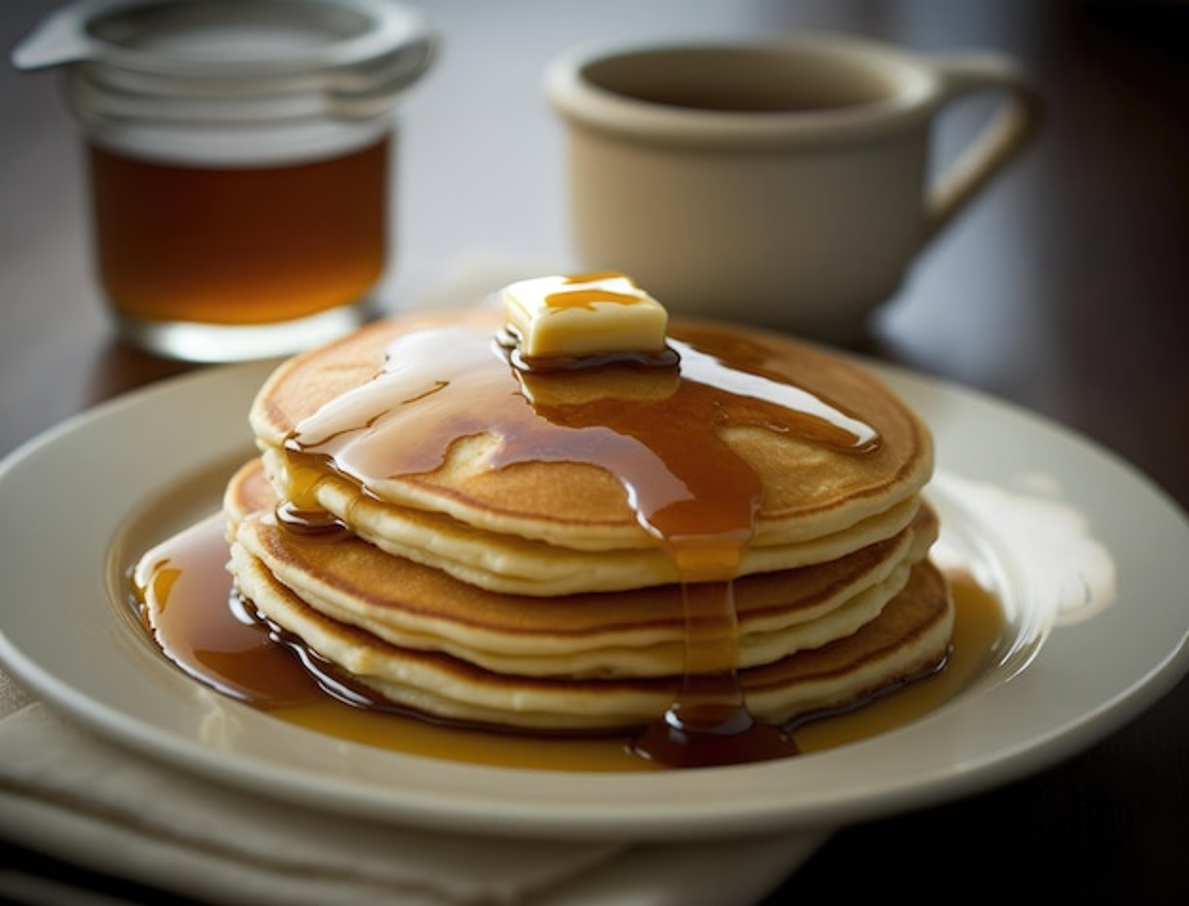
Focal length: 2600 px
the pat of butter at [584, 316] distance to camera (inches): 18
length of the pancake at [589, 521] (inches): 5
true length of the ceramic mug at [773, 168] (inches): 4
